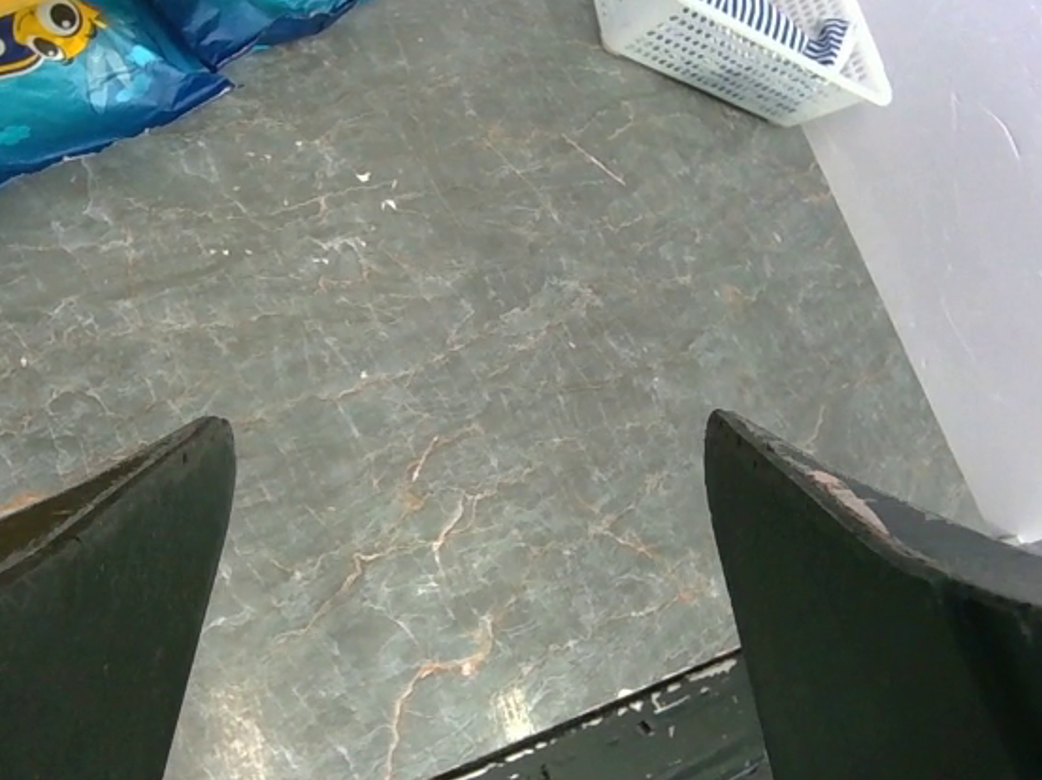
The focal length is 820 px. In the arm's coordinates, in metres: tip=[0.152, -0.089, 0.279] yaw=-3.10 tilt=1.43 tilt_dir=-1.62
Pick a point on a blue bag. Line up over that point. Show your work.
Blue bag: at (16, 95)
Spot straight below the gripper: (141, 643)
Error right in the image ≈ -0.109 m
Error up in the image ≈ 0.229 m
Image right, in the arm's axes = (cos(yaw), sin(yaw)) = (cos(-3.10), sin(-3.10)) = (-0.999, -0.042)
Image up, in the arm's axes = (-sin(yaw), cos(yaw)) = (0.042, -0.999)
Move = error right × image right + error up × image up = -0.109 × (-0.999, -0.042) + 0.229 × (0.042, -0.999) = (0.119, -0.224) m
New position = tip + move = (0.152, -0.089) + (0.119, -0.224) = (0.271, -0.313) m
Distance to move = √(0.119² + (-0.224)²) = 0.254 m
Already lined up (within 0.02 m)? 0.254 ≥ 0.02, so no
